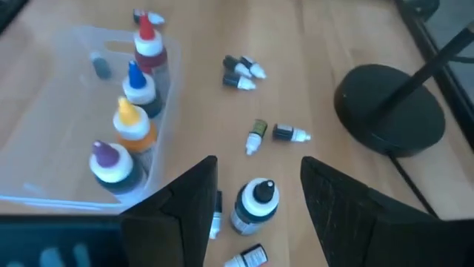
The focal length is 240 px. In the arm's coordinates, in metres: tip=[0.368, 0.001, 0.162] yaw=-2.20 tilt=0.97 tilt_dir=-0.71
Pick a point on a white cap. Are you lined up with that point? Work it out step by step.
White cap: at (301, 136)
Going straight down, the gripper lands at: (227, 244)
Error right in the image: about 0.091 m
Error up in the image: about 0.128 m
Image right, in the arm's axes = (cos(yaw), sin(yaw)) = (cos(-2.20), sin(-2.20)) = (-0.589, -0.808)
Image up, in the arm's axes = (-sin(yaw), cos(yaw)) = (0.808, -0.589)
Move = error right * image right + error up * image up = 0.091 * (-0.589, -0.808) + 0.128 * (0.808, -0.589) = (0.050, -0.149) m
Target = tip + move = (0.368, 0.001) + (0.050, -0.149) = (0.418, -0.148) m
Distance to move = sqrt(0.050^2 + (-0.149)^2) = 0.157 m
Lined up (within 0.02 m)? 0.157 >= 0.02, so no
